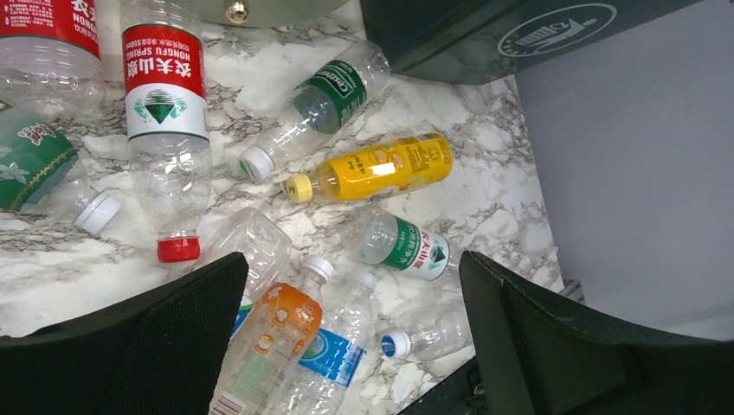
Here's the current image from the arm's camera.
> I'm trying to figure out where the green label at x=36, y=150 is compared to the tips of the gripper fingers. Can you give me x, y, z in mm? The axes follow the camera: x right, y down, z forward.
(-210, -59, 93)
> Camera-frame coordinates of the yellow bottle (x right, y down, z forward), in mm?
(27, -52, 439)
